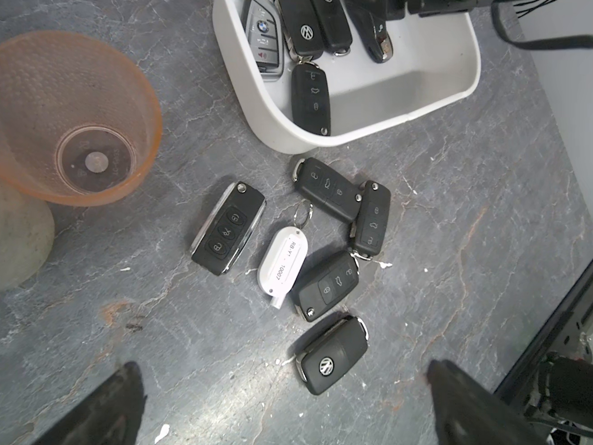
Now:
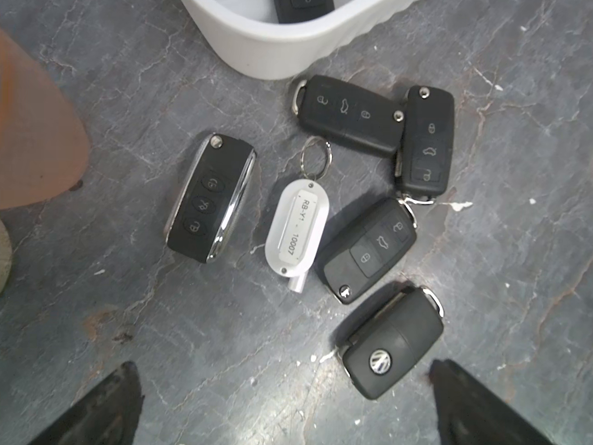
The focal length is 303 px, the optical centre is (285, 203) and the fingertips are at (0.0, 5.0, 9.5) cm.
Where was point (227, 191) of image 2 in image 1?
[244, 226]
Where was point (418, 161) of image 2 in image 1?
[366, 230]
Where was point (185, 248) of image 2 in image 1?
[205, 262]
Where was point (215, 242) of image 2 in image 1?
[230, 262]
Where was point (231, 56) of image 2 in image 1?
[260, 131]
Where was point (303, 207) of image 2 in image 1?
[290, 246]
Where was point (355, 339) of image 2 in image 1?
[311, 348]
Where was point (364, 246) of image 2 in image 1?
[327, 281]
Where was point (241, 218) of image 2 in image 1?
[245, 246]
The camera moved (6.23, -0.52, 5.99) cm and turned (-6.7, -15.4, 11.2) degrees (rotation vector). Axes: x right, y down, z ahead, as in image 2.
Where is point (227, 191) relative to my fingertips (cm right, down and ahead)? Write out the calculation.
Match in image 1: (244, 226)
Lens distortion: small
Corrected for the turn = (244, 226) rotated by (6.7, 15.4, -11.2) degrees = (327, 190)
Disparity in x = 327 - 227 = 100 px
Pixels from centre = 327 - 285 = 42 px
Depth = (focal length × move right - pixels from centre × move ahead) / disparity = (303 × 6.23 - 42 × 5.99) / 100 = (1887.69 - 251.58) / 100 = 1636.11 / 100 = 16.4 cm
Right of the camera = (x - centre x) × depth / focal length = (227 - 285) × 16.4 / 303 = -3.1 cm
Down from the camera = (y - centre y) × depth / focal length = (191 - 203) × 16.4 / 303 = -0.6 cm
From the fingertips = (right, down, depth) - fingertips = (-3.1, -0.6, 16.4) - (0.0, 5.0, 9.5) = (-3.1, -5.6, 6.9) cm
Between the fingers? no
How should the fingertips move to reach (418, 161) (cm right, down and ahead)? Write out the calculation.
Match in image 1: (366, 230)
Lens distortion: small
Corrected for the turn = (366, 230) rotated by (6.7, 15.4, -11.2) degrees = (463, 169)
Disparity in x = 463 - 418 = 45 px
Pixels from centre = 463 - 285 = 178 px
Depth = (focal length × move right - pixels from centre × move ahead) / disparity = (303 × 6.23 - 178 × 5.99) / 45 = (1887.69 - 1066.22) / 45 = 821.47 / 45 = 18.3 cm
Right of the camera ≈ 8.1 cm
Down from the camera ≈ -2.4 cm
From the fingertips = (right, down, depth) - fingertips = (8.1, -2.4, 18.3) - (0.0, 5.0, 9.5) = (8.1, -7.4, 8.8) cm
Between the fingers? no
